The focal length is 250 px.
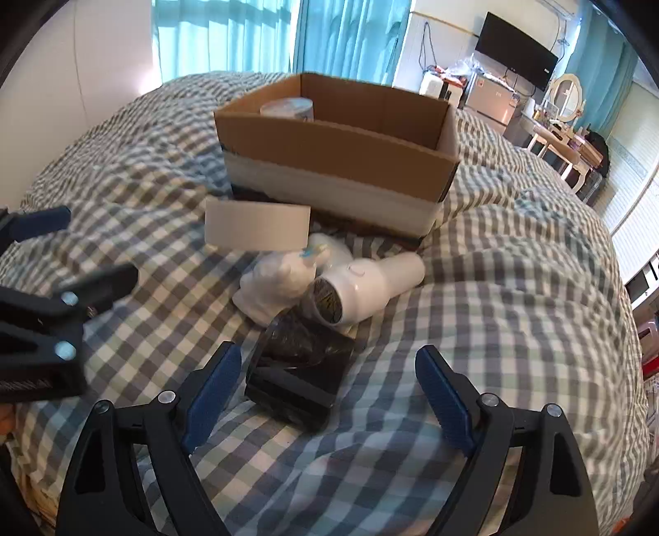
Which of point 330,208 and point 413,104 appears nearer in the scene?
point 330,208

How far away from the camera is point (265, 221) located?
0.506ft

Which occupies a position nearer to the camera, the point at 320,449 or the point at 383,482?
the point at 383,482

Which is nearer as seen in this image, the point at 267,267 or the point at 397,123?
the point at 267,267

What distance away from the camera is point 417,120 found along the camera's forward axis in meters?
0.285

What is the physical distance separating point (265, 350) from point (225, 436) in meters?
0.051

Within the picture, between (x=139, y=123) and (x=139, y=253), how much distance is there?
30.8 cm

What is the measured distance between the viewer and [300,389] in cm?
11.7

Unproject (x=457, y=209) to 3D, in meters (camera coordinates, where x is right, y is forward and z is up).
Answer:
(0.159, 0.281, 0.084)

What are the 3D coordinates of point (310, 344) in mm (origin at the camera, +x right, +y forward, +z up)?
(-11, 140, -37)

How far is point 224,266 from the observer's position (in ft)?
0.610

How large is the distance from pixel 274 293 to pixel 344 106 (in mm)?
294

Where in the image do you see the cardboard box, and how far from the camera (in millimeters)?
(338, 164), 190 millimeters

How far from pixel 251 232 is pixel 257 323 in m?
0.071

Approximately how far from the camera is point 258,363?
11.9cm

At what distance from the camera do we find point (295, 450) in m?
0.105

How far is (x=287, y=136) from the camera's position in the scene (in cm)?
18.2

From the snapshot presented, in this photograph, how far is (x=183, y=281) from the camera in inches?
6.23
